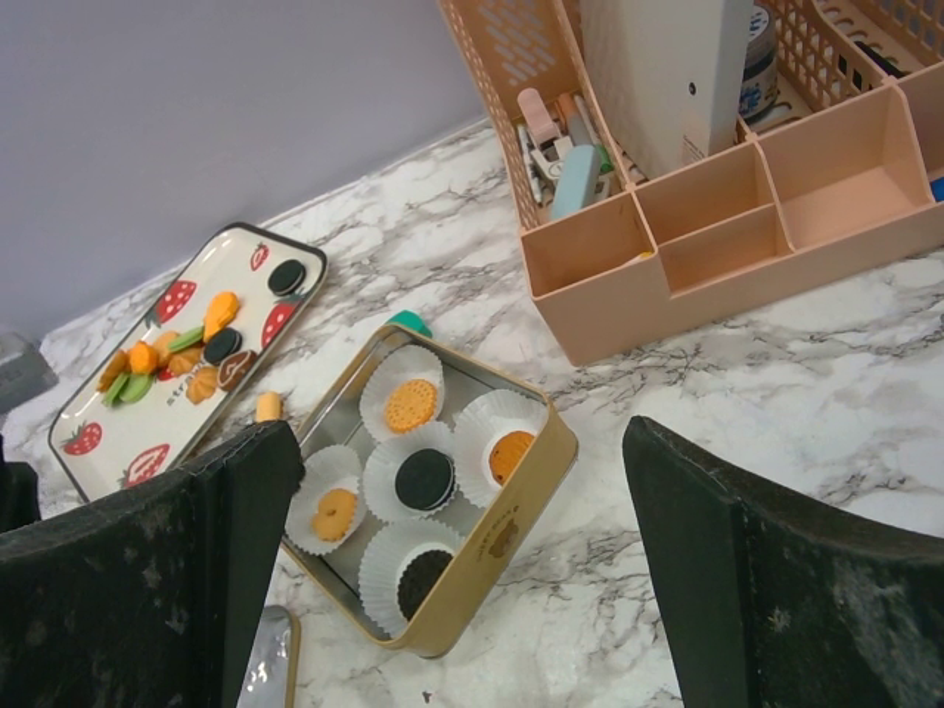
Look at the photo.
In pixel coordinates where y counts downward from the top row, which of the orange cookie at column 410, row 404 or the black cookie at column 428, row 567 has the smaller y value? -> the orange cookie
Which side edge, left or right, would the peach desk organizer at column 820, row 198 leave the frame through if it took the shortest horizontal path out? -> right
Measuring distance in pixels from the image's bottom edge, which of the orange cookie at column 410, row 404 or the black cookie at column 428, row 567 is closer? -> the black cookie
